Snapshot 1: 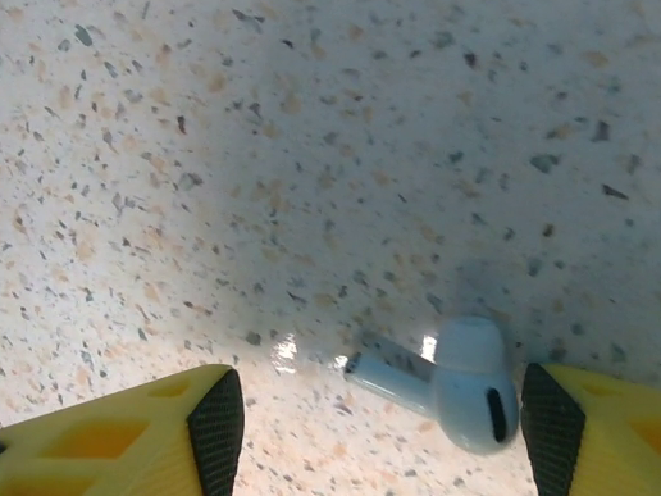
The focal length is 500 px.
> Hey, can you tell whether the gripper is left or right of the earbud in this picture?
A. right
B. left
B.
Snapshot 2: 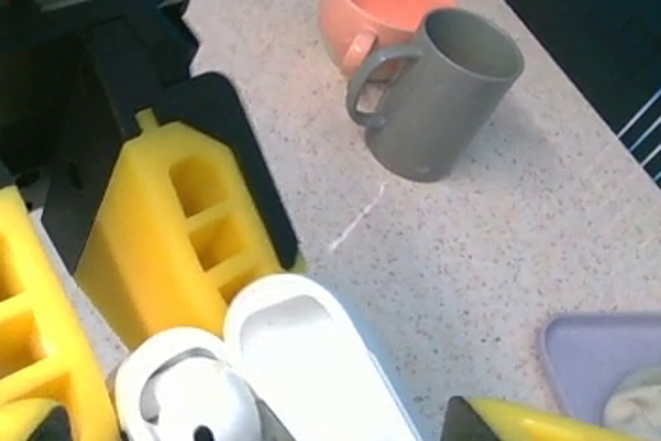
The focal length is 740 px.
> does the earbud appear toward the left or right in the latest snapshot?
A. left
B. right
A.
